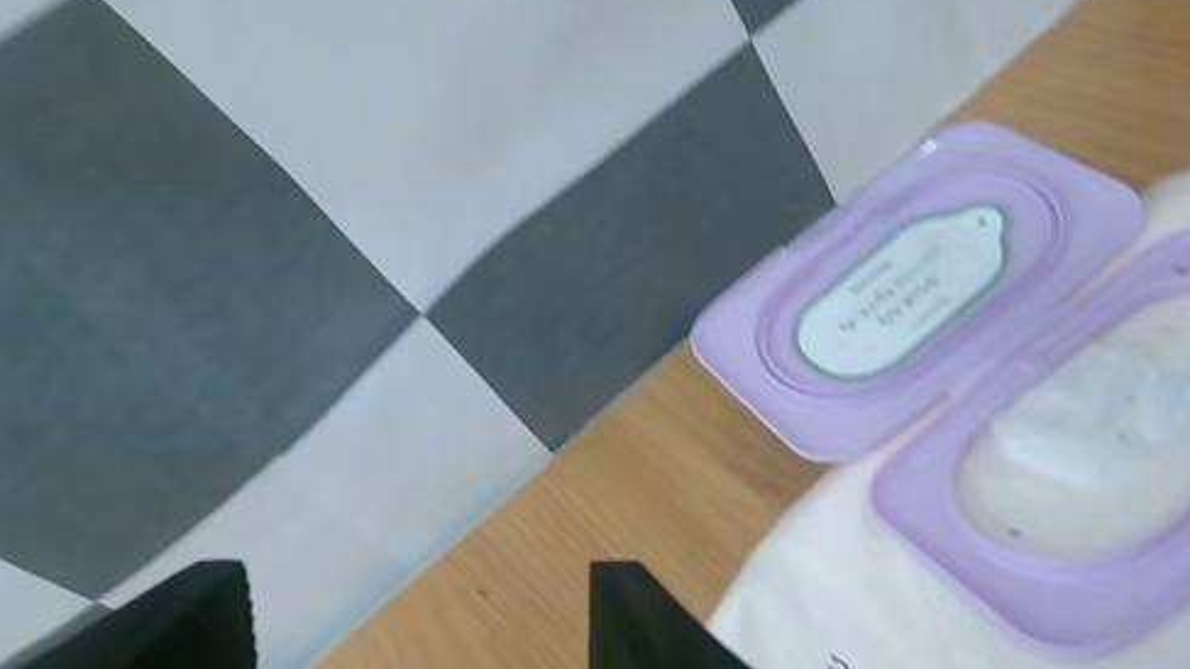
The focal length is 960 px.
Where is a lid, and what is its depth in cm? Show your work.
Pixel: (949, 260)
Edges: (751, 407), (1079, 164)
Apparent span = sqrt((1079 - 751)^2 + (407 - 164)^2) = 408 px
Physical span ≈ 10.9 cm
Distance = focal length * physical span / apparent span = 960 * 10.9 / 408 = 25.6 cm
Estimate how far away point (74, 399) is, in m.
0.296
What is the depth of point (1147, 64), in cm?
34.4
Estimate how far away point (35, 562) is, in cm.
31.7
